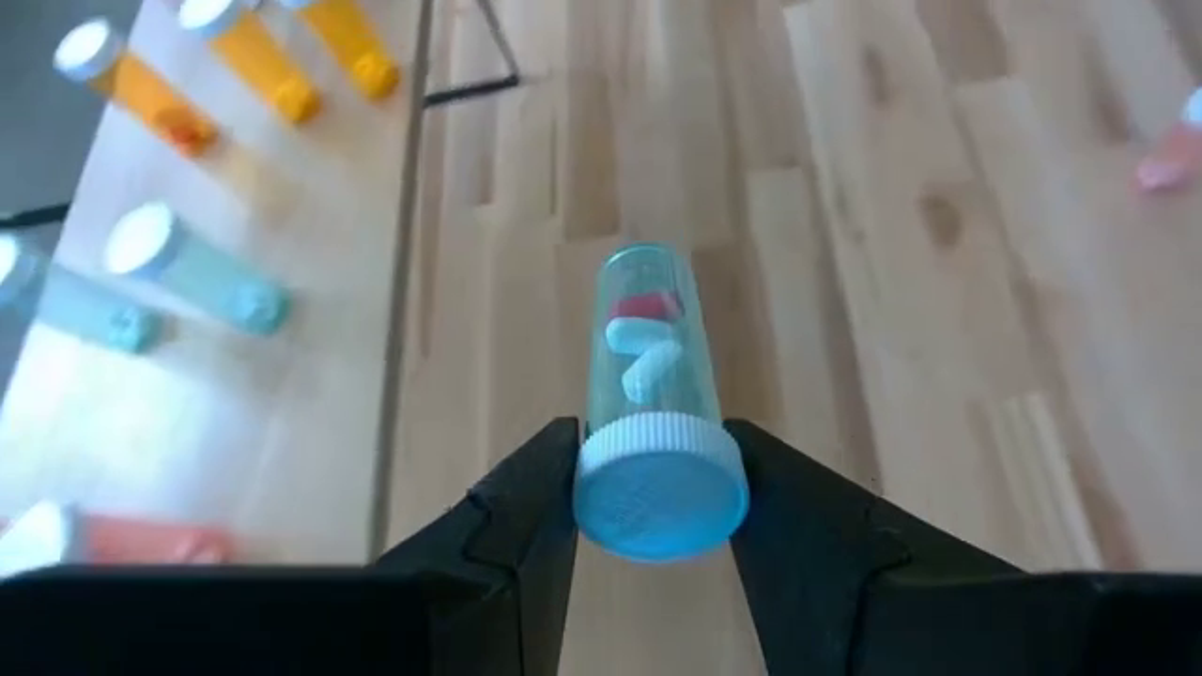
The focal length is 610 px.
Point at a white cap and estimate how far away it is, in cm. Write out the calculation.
Pixel: (662, 500)
Edge pixels: (575, 487), (746, 487)
Span in pixels = 746 - 575 = 171 px
True span ≈ 2.4 cm
Depth = focal length × true span / span in pixels = 610 × 2.4 / 171 = 8.6 cm
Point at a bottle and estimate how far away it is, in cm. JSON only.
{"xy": [94, 59], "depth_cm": 25.8}
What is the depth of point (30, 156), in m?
2.025
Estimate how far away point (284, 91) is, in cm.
28.9
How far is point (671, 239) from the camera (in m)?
0.397
